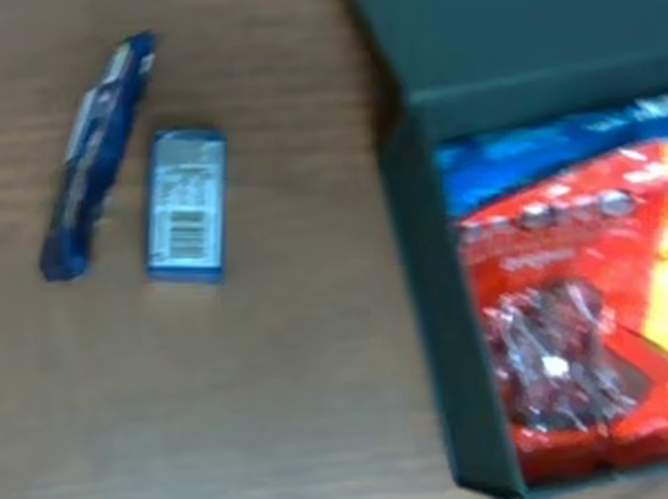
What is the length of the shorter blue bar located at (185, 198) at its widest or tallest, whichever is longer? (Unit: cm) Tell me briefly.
About 8.0 centimeters.
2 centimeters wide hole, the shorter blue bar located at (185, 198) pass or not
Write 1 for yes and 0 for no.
0
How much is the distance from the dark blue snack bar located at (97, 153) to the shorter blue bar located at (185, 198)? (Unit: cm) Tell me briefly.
It comes to 5.2 centimeters.
